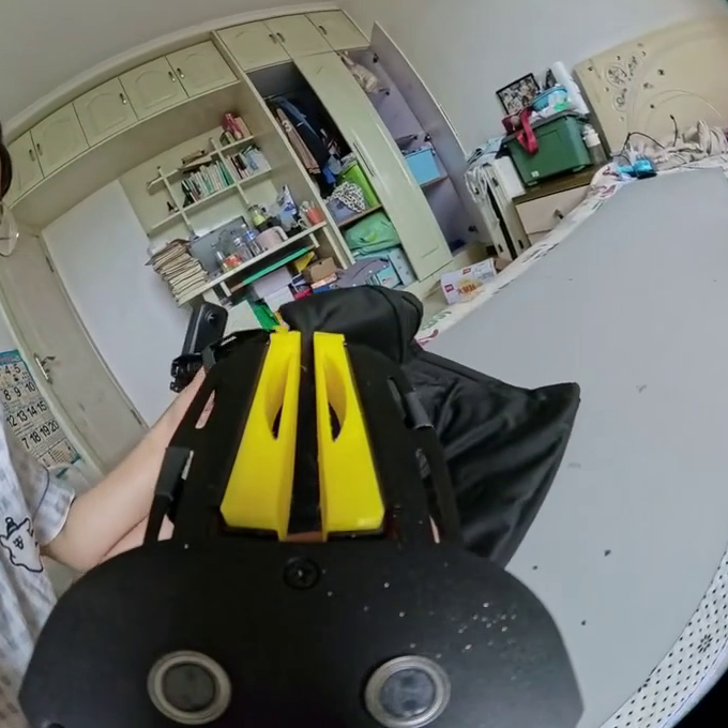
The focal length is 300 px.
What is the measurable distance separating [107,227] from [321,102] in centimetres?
230.2

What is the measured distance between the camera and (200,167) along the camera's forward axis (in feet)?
6.775

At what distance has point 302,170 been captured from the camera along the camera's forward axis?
2.010m

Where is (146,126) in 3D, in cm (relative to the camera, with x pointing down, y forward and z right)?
(-193.3, 148.0, -167.1)

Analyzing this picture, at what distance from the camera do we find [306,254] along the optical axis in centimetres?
237.0

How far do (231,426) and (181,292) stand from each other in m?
2.304

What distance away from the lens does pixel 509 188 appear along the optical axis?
170.0 centimetres

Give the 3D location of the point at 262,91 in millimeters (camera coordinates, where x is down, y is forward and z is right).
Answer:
(-2442, 1869, -778)

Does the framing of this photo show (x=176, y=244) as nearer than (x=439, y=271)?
Yes

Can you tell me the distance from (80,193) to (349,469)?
10.992 ft

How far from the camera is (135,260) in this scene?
6.825 feet

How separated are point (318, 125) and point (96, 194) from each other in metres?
2.237

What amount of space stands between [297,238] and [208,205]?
3.339ft

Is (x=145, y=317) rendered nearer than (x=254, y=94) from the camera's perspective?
No

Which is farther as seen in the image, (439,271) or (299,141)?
(439,271)

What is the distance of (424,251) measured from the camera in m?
2.538

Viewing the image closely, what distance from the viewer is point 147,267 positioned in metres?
2.131

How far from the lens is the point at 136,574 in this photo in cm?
3.7

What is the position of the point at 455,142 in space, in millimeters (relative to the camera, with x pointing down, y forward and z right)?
(-1914, 2199, 918)

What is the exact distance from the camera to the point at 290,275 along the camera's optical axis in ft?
8.057

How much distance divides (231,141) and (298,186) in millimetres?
902
